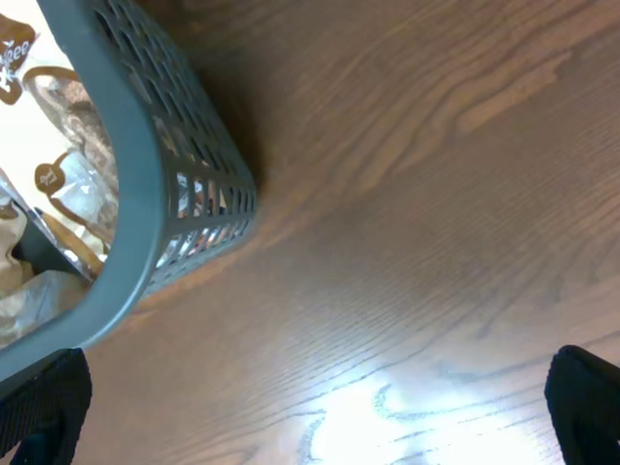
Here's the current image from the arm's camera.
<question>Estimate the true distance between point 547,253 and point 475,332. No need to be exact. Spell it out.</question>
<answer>Ten centimetres.</answer>
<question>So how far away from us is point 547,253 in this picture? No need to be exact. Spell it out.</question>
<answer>Thirty-eight centimetres.</answer>
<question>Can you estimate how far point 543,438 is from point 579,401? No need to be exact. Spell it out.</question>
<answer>Thirty-eight centimetres.</answer>
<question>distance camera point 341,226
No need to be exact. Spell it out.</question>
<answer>Forty-two centimetres.</answer>
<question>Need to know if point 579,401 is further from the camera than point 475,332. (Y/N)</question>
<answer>N.</answer>
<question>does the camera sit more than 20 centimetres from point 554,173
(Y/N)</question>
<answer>Y.</answer>
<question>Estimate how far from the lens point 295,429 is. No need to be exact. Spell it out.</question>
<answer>Forty-four centimetres.</answer>
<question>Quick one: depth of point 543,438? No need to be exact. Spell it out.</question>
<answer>Thirty-nine centimetres.</answer>
